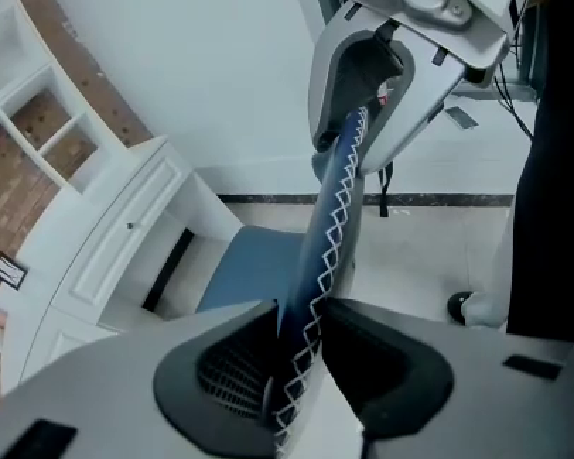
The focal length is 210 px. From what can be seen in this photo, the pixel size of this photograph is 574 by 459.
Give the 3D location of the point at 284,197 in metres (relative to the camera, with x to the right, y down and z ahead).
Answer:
(-0.013, -0.191, 1.242)

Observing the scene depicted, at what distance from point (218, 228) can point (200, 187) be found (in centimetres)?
38.3

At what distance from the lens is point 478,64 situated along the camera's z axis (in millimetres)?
68

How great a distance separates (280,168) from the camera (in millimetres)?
1053

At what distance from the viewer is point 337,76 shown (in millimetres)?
128

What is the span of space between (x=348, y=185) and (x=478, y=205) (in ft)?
3.559

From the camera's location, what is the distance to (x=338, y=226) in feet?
0.404

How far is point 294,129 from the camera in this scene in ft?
2.676

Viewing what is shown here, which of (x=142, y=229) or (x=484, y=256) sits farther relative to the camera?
(x=484, y=256)

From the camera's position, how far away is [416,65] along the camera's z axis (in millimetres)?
90

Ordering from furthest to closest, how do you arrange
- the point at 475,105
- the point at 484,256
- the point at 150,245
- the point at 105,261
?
the point at 150,245, the point at 484,256, the point at 475,105, the point at 105,261

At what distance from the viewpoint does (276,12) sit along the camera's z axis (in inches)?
17.07

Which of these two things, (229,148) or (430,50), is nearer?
(430,50)

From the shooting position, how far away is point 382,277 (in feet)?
2.840

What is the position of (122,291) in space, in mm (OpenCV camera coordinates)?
(-936, 382, 1059)

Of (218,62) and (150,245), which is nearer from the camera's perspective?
(218,62)

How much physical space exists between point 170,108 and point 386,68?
1.140m

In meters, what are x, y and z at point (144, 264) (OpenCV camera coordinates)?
(-0.858, 0.234, 1.181)

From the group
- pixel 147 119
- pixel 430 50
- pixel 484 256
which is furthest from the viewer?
pixel 147 119

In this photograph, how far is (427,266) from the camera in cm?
80.5

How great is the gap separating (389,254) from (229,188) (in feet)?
3.379

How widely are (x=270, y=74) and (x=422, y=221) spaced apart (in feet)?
2.952

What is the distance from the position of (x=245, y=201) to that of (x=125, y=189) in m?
0.894
